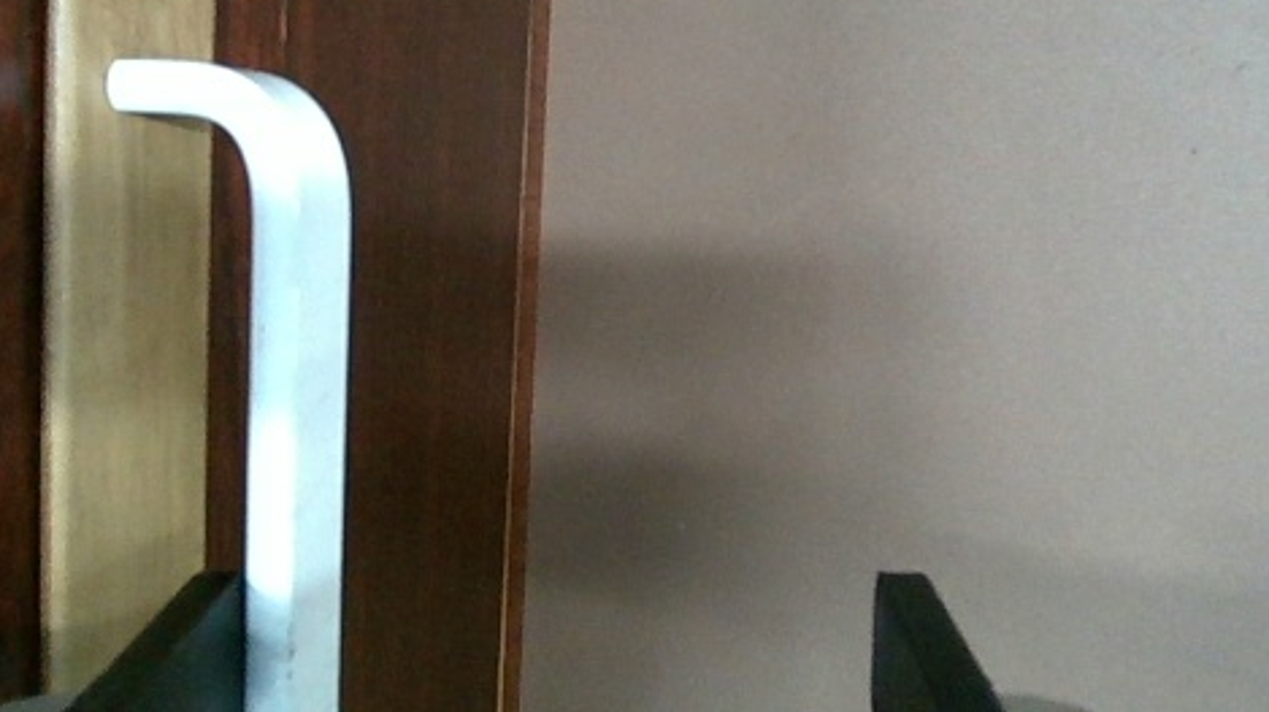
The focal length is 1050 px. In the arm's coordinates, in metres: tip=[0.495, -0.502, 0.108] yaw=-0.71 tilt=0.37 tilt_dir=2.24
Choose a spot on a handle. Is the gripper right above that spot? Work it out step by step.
Handle: at (288, 144)
Spot straight below the gripper: (755, 453)
Gap right in the picture ≈ -0.024 m
Gap up in the picture ≈ 0.074 m
Picture right, in the arm's axes = (cos(yaw), sin(yaw)) = (cos(-0.71), sin(-0.71)) = (0.758, -0.652)
Picture up, in the arm's axes = (-sin(yaw), cos(yaw)) = (0.652, 0.758)
Move = gap right · picture right + gap up · picture up = -0.024 · (0.758, -0.652) + 0.074 · (0.652, 0.758) = (0.030, 0.072) m
Goal = tip + move = (0.495, -0.502) + (0.030, 0.072) = (0.525, -0.430) m
Distance to move = √(0.030² + 0.072²) = 0.078 m
Lined up (within 0.02 m)? 0.078 ≥ 0.02, so no
